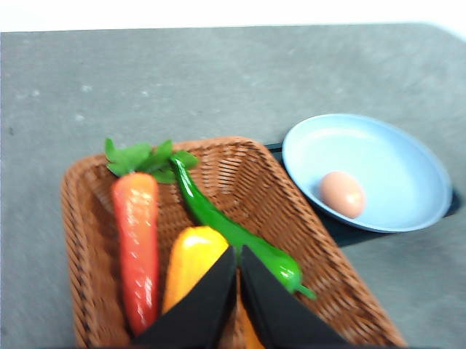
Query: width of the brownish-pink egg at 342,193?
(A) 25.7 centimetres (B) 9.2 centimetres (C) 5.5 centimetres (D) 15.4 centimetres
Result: (C) 5.5 centimetres
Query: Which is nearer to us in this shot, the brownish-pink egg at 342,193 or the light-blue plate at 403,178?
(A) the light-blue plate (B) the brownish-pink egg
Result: (B) the brownish-pink egg
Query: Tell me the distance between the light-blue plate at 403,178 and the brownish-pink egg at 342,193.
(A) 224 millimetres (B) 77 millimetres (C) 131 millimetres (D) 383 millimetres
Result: (C) 131 millimetres
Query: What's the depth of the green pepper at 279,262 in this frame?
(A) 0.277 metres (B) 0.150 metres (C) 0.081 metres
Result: (A) 0.277 metres
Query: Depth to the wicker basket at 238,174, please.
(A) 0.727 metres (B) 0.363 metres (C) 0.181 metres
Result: (B) 0.363 metres
